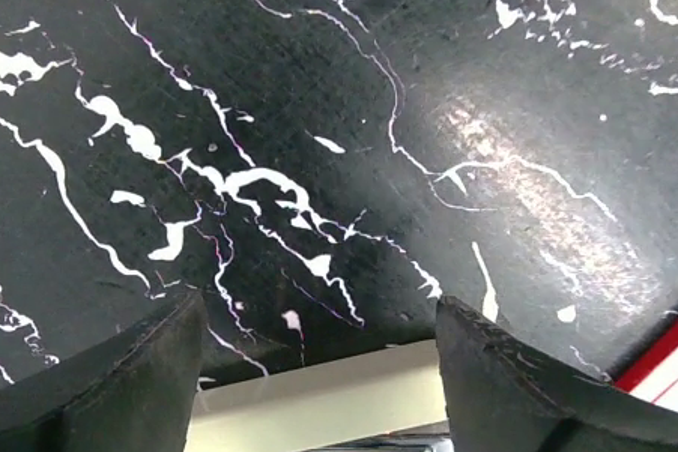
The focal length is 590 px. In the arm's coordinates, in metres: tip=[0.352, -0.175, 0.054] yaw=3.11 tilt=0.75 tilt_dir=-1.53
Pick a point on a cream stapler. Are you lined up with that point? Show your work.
Cream stapler: at (339, 443)
Where the gripper would land, going straight down: (328, 272)
Gap right in the picture ~ 0.006 m
Gap up in the picture ~ -0.049 m
Picture right, in the arm's axes = (cos(yaw), sin(yaw)) = (cos(3.11), sin(3.11)) = (-1.000, 0.032)
Picture up, in the arm's axes = (-sin(yaw), cos(yaw)) = (-0.032, -1.000)
Move = gap right * picture right + gap up * picture up = 0.006 * (-1.000, 0.032) + (-0.049) * (-0.032, -1.000) = (-0.004, 0.049) m
Target = tip + move = (0.352, -0.175) + (-0.004, 0.049) = (0.348, -0.126) m
Distance to move = sqrt((-0.004)**2 + 0.049**2) = 0.049 m
Lined up (within 0.02 m)? 0.049 >= 0.02, so no
